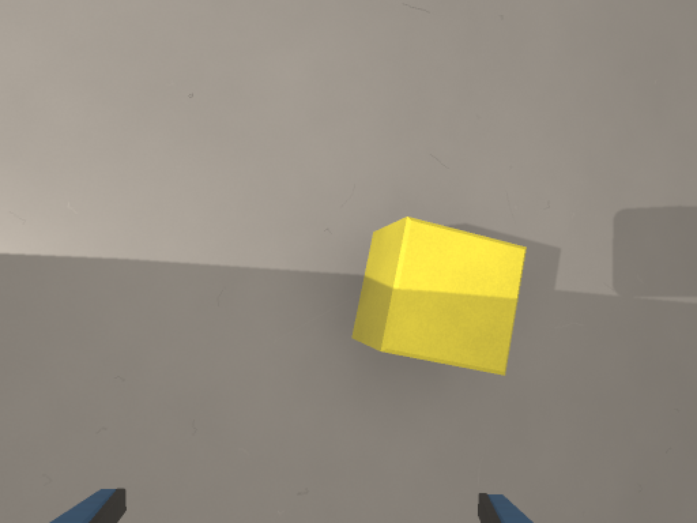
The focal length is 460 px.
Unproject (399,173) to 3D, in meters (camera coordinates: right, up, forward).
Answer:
(0.021, 0.036, 0.186)

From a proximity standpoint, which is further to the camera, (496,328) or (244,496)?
(244,496)

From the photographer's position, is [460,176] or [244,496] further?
[460,176]

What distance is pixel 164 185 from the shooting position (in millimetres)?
167

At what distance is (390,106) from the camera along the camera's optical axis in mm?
187

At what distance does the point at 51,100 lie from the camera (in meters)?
0.160

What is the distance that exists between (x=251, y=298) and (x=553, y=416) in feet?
0.443

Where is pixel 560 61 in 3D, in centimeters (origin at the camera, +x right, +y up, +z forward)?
(9.5, 8.9, 20.6)

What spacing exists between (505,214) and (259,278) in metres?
0.106

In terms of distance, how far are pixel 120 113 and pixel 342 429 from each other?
14.2cm

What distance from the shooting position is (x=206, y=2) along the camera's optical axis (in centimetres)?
17.4

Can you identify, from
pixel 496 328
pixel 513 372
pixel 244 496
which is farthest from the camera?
pixel 513 372

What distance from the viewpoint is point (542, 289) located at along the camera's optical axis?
197mm

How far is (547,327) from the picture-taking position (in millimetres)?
196

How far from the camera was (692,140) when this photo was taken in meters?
0.219

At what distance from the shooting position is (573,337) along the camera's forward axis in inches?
7.83

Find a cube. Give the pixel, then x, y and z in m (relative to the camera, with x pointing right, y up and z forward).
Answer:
(440, 294), at (0.028, -0.010, 0.142)

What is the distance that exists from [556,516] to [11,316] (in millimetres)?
221
